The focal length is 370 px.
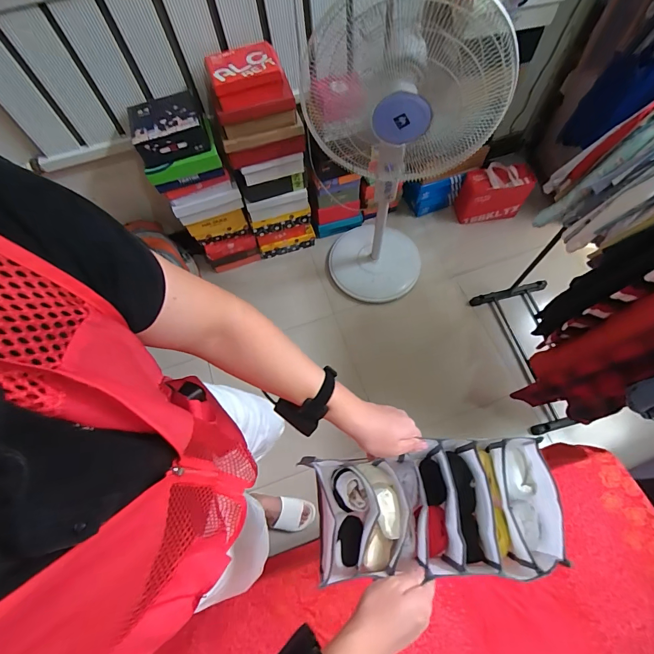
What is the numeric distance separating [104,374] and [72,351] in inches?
1.12

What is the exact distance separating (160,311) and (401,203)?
1743mm

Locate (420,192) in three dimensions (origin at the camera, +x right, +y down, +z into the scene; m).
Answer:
(0.449, -0.650, 1.763)

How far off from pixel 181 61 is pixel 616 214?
1307 millimetres

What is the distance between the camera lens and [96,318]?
0.248 m

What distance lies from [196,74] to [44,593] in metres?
1.429

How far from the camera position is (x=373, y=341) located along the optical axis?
5.490 ft

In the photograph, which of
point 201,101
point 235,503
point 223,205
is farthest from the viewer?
point 223,205

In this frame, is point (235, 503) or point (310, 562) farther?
point (310, 562)

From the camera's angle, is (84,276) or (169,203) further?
(169,203)

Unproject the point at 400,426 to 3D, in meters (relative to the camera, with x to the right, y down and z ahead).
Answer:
(0.108, 0.144, 0.532)

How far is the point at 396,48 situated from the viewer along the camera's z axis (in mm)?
869

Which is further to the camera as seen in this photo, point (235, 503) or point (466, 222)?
point (466, 222)

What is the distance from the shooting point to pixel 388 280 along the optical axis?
1.664 metres

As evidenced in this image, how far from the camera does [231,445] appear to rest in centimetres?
58.2

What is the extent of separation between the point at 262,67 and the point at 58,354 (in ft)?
3.801

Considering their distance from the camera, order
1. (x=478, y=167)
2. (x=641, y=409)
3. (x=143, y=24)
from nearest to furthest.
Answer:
(x=641, y=409)
(x=143, y=24)
(x=478, y=167)

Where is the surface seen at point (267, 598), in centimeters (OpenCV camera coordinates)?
(-13.7, 62.8, 84.4)

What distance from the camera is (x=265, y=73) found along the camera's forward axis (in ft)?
3.580

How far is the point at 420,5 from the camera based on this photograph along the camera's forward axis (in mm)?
759

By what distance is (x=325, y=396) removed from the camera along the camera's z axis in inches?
19.68

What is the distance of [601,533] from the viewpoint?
0.876 m

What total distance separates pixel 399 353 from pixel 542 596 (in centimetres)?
98.2
